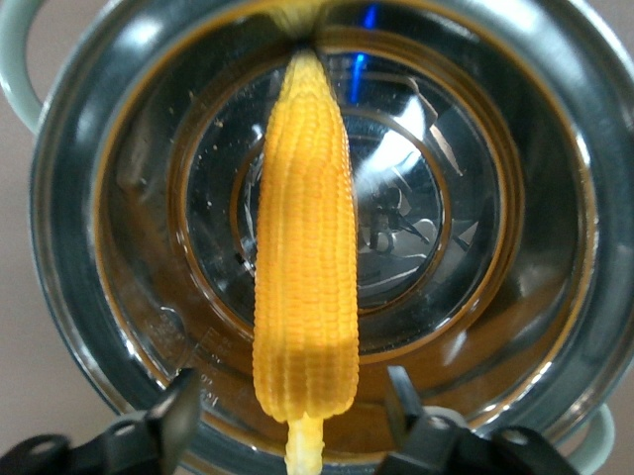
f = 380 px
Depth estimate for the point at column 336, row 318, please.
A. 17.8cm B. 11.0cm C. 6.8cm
A. 17.8cm
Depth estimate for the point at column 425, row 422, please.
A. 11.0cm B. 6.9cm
A. 11.0cm
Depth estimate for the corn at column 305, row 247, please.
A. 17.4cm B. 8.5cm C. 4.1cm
A. 17.4cm
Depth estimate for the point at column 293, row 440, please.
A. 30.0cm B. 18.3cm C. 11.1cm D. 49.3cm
B. 18.3cm
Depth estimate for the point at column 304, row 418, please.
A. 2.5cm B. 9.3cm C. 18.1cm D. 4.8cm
C. 18.1cm
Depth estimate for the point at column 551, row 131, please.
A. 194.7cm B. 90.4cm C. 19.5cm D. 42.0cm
C. 19.5cm
